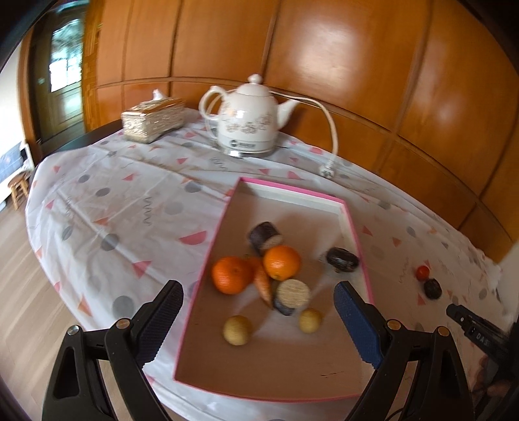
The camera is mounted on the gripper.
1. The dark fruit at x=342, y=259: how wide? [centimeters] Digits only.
3.0
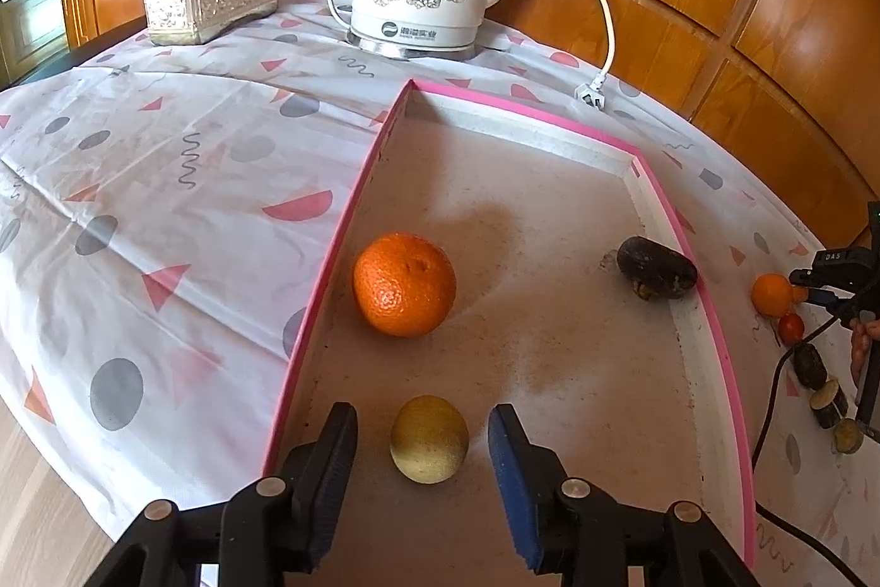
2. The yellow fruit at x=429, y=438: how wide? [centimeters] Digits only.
2.5
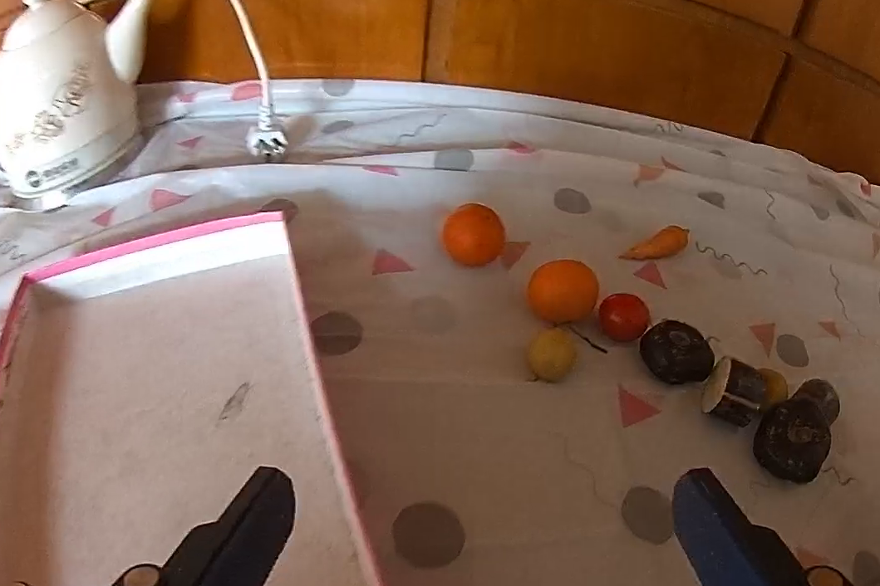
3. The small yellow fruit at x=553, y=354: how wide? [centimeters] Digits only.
2.7
